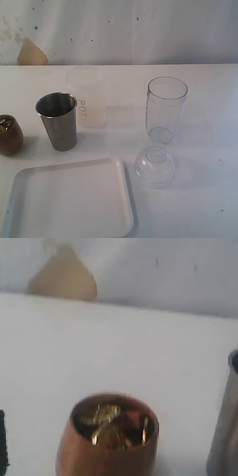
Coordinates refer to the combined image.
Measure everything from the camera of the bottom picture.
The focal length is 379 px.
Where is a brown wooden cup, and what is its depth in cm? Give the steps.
Location: (107, 454)
Opposite edges: (60, 442), (153, 467)
Size in the image = √((153 - 60)² + (467 - 442)²) = 96 px
True size ≈ 7.0 cm
Distance = focal length · true size / size in the image = 379 · 7.0 / 96 = 27.6 cm
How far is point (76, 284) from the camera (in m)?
0.65
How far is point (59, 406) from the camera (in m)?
0.40
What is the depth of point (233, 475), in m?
0.32
